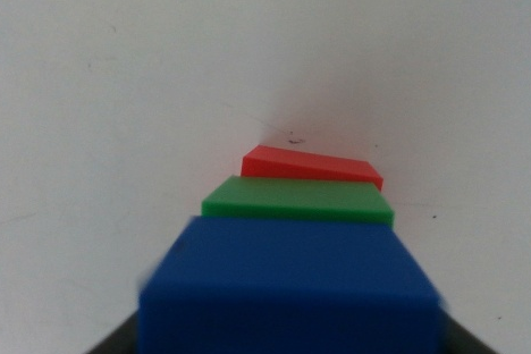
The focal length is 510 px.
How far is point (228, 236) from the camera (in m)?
0.110
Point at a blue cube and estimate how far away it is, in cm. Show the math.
Position in the image: (291, 313)
Edge pixels: (138, 312), (441, 312)
Span in the image = 441 - 138 = 303 px
Physical span ≈ 5.0 cm
Distance from the camera = focal length * physical span / span in the image = 510 * 5.0 / 303 = 8.4 cm
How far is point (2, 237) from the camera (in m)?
0.244
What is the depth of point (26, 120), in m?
0.234
